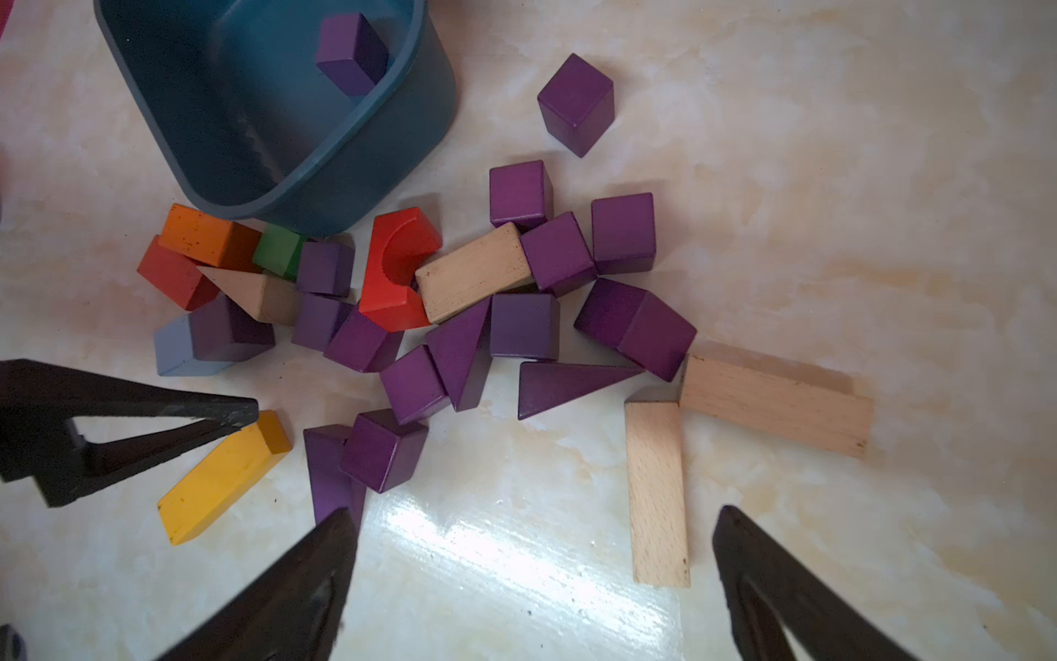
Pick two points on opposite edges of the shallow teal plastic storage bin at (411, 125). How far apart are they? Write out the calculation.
True size ≈ 17.1 cm
Edges: (145, 118), (453, 118)
Apparent size = 453 - 145 = 308 px
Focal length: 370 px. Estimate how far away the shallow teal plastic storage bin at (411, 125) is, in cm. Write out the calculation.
Depth = focal length * true size / apparent size = 370 * 17.1 / 308 = 20.5 cm
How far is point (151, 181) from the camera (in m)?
0.299
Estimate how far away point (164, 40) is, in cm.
26.4
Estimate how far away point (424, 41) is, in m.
0.183
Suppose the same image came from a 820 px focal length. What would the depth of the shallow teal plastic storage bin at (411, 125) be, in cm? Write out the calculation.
Depth = focal length * true size / apparent size = 820 * 17.1 / 308 = 45.5 cm
